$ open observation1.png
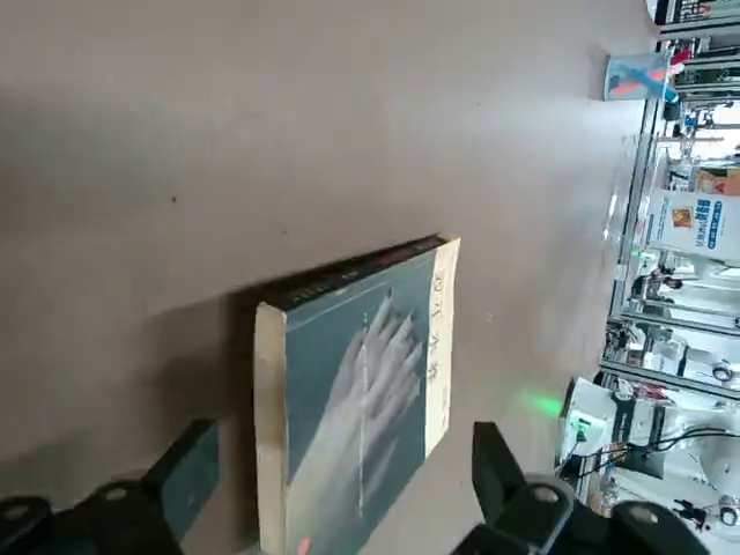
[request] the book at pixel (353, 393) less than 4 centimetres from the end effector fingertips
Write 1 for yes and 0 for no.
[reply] 0
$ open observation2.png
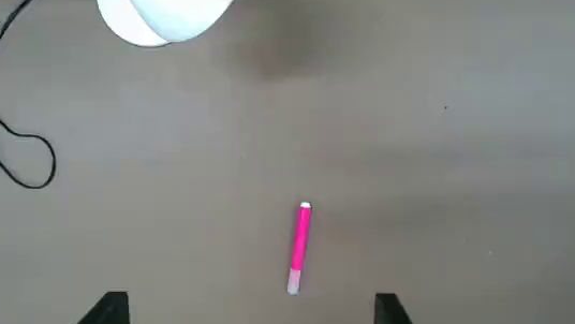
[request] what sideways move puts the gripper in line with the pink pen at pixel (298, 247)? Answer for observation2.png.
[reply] Right by 3.2 centimetres.
